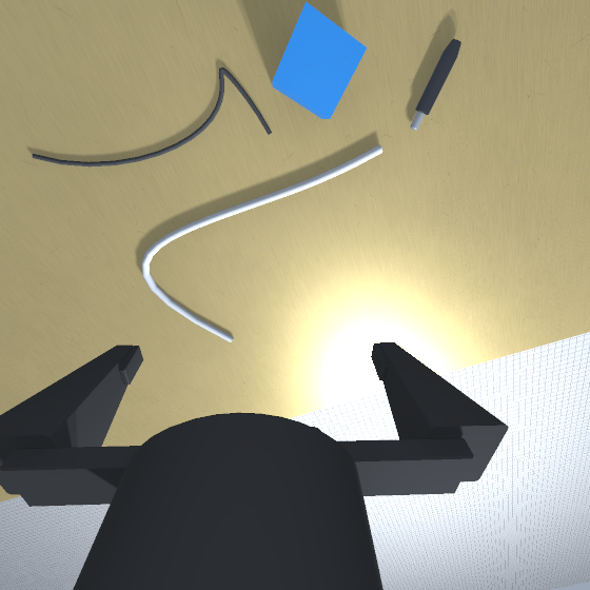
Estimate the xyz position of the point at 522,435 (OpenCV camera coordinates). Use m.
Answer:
(1.281, 0.794, 1.751)

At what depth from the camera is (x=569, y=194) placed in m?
0.249

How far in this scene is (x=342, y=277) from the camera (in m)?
0.275

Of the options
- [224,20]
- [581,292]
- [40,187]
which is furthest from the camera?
[581,292]

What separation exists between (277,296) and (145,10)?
0.208m

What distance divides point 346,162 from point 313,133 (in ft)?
0.100

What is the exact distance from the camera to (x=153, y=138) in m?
0.213

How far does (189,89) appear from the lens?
0.658 ft

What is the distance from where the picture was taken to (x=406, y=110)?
21.3cm

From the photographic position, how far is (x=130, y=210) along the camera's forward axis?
23.6 centimetres

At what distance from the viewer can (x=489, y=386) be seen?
1.534m

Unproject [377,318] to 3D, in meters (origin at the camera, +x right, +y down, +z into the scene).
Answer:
(0.080, 0.023, 0.299)

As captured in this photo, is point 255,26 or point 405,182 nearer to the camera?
point 255,26

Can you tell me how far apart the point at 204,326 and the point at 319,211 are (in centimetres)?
14.5

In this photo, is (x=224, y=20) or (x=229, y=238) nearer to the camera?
(x=224, y=20)

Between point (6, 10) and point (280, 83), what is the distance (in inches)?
6.45

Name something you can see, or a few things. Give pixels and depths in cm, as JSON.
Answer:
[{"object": "block", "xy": [317, 63], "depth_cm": 16.7}, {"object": "plug", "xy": [436, 81], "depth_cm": 19.8}]

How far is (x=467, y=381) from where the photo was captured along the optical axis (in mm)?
1511
